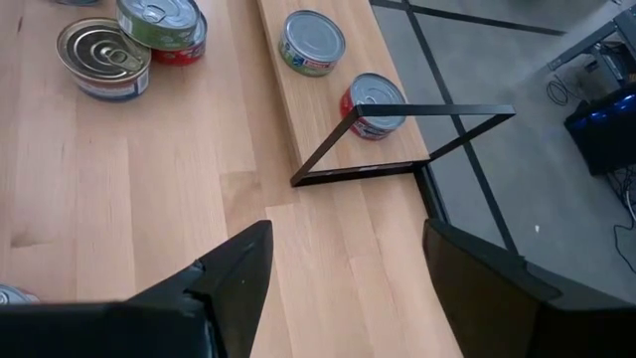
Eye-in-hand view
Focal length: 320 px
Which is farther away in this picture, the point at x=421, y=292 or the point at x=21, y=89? The point at x=421, y=292.
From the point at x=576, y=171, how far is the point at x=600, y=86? 43.0 inches.
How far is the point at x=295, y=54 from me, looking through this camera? 16.0 inches.
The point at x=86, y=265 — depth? 11.9 inches.
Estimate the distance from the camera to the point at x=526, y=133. 86.3 inches.
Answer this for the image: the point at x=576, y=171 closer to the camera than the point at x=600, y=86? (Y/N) Y.
